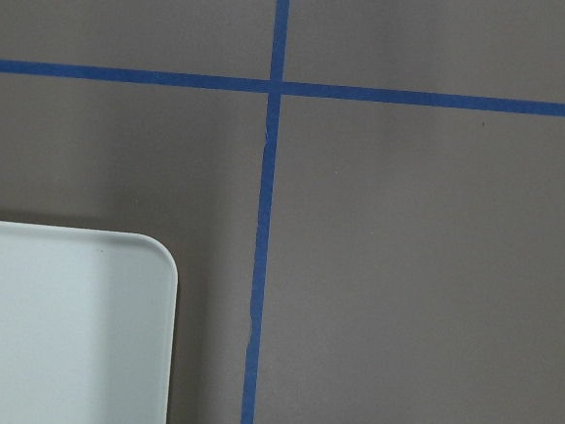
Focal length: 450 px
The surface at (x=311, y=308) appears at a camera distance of 36cm.
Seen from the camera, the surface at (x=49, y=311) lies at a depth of 36cm.
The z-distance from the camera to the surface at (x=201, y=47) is 35cm.
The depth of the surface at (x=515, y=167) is 36cm.
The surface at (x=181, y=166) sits 36cm from the camera.
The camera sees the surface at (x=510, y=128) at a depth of 36cm.
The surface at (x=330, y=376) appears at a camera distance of 37cm.
